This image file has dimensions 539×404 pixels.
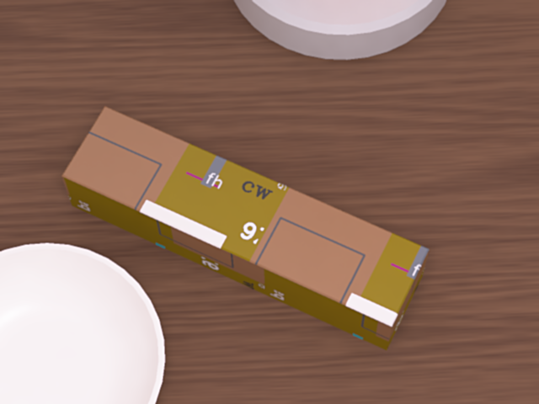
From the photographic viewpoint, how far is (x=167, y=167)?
719 mm

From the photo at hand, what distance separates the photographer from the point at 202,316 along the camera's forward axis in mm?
726

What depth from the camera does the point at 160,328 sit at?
2.274 feet

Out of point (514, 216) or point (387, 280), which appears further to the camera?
point (514, 216)

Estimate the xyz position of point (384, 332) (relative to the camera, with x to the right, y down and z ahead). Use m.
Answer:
(0.059, 0.066, 0.693)

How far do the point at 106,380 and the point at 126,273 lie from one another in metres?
0.057

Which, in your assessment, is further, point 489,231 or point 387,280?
point 489,231

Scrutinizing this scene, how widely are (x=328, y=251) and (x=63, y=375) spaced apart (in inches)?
6.02

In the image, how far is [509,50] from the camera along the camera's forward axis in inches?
31.21

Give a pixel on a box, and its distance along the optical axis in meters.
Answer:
(246, 226), 0.704 meters

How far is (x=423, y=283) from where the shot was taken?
732mm

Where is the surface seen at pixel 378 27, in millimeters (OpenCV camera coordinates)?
(61, -98, 763)

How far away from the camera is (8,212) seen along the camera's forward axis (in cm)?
75.3

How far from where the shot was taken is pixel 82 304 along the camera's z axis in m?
0.722

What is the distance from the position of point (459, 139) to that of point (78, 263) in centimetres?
22.5

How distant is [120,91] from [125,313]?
0.143 meters

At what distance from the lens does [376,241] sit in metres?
0.700
